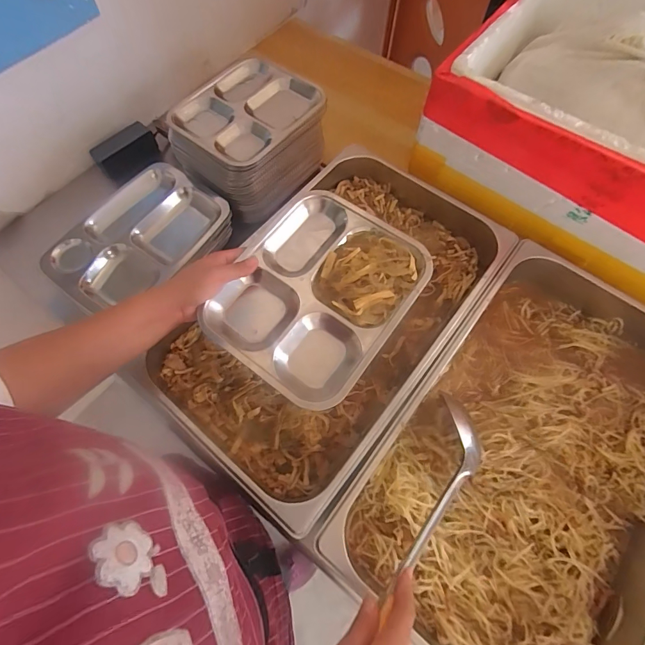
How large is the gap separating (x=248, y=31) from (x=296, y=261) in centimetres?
81.0

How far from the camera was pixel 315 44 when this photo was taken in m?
0.964

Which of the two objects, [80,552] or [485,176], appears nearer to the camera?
[80,552]

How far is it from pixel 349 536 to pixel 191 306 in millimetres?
344

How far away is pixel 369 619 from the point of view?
0.348 meters

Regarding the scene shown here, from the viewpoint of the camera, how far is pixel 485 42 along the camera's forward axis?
55.0 centimetres

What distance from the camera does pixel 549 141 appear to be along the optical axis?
497 millimetres

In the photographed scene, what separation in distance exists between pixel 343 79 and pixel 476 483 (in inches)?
37.60

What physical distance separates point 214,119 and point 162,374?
462 millimetres

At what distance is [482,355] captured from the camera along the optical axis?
23.73 inches

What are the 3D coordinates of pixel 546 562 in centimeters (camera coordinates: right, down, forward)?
(26.4, 28.1, 49.2)

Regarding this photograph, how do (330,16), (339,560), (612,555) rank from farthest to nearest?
1. (330,16)
2. (612,555)
3. (339,560)

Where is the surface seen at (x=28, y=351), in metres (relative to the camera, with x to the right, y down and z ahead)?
(-0.294, 0.028, 0.379)

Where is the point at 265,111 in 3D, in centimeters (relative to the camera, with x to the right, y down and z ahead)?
(-10.8, -39.6, 69.2)

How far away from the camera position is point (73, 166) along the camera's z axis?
77.4 cm

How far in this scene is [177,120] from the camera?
2.122 feet

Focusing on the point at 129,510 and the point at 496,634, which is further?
the point at 496,634

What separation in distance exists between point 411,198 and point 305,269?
322 millimetres

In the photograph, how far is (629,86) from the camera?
1.716 feet

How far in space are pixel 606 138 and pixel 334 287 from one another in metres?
0.381

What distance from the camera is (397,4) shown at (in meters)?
1.368

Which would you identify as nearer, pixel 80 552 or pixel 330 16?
pixel 80 552

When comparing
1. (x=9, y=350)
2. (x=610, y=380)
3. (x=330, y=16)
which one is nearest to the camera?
(x=9, y=350)
